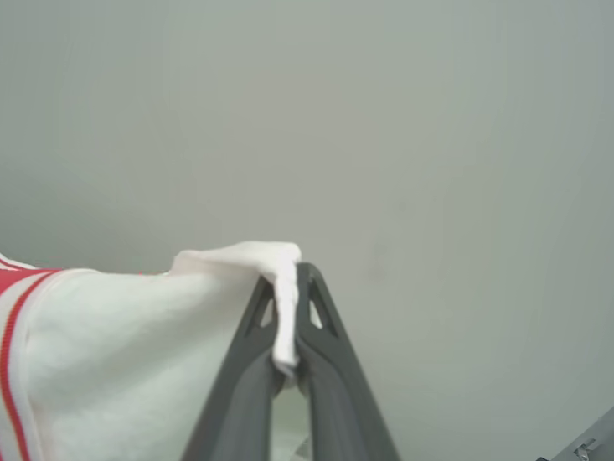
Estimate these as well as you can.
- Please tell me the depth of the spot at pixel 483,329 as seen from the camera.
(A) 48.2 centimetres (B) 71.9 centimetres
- (A) 48.2 centimetres
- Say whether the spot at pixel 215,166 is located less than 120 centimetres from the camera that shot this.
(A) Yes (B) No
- (A) Yes
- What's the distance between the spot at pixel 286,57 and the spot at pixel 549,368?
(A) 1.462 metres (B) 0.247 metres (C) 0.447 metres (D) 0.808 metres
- (C) 0.447 metres
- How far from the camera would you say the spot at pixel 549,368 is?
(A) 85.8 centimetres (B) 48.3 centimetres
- (B) 48.3 centimetres
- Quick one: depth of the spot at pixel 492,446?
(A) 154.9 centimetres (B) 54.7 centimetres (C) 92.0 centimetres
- (B) 54.7 centimetres
